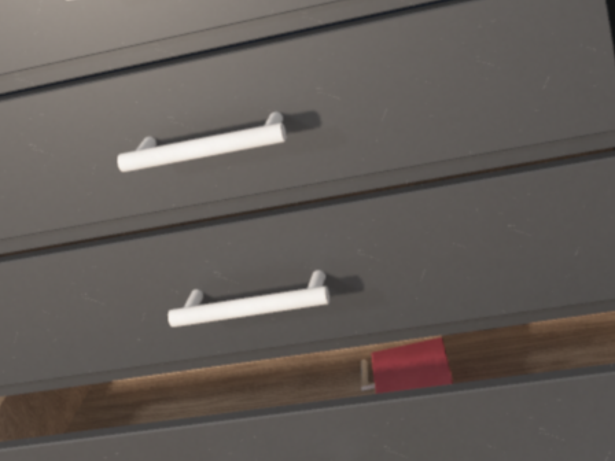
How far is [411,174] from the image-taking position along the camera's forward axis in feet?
2.743

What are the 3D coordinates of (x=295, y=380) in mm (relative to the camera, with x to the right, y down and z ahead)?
(-9, 119, 1070)

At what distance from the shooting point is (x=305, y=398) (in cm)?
103.9

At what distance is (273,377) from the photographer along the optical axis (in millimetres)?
1083

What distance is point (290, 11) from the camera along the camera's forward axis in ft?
2.608

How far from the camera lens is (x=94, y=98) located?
837 mm

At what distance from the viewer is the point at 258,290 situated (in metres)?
0.873

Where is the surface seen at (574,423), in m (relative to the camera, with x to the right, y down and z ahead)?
(0.158, 0.114, 0.806)

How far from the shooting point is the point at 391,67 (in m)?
0.798

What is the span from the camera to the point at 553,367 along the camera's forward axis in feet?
3.253

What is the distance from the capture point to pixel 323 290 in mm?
828
